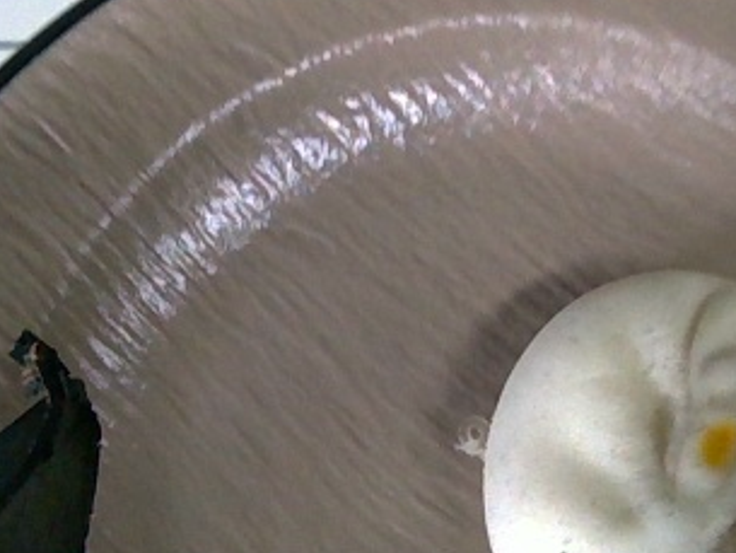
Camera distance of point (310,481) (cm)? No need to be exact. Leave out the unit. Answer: 16
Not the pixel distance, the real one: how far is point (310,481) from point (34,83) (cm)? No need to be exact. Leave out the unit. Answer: 8
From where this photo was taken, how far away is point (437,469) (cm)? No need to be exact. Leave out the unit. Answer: 16
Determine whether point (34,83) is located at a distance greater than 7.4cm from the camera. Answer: Yes.
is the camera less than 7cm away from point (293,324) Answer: No.
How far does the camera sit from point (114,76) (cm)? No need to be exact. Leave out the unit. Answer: 17
